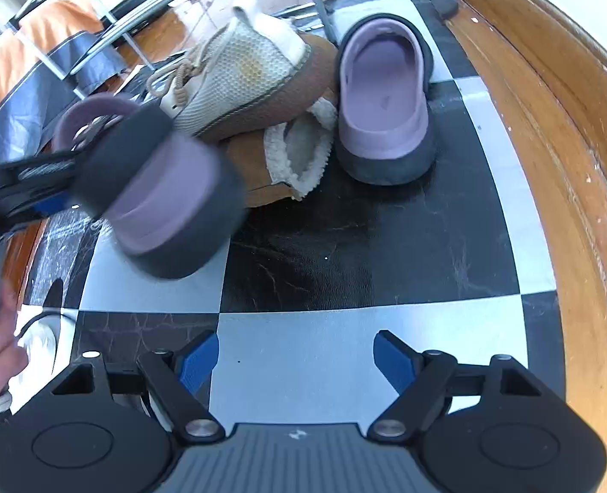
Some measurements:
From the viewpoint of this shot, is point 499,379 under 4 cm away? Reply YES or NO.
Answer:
NO
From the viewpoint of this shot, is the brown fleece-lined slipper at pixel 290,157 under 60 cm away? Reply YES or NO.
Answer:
YES
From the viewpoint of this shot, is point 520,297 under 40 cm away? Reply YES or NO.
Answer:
YES
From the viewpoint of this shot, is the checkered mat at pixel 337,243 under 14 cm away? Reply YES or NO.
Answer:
NO
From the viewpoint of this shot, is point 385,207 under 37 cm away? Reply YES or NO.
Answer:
YES
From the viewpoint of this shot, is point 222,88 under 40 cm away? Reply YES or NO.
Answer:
YES
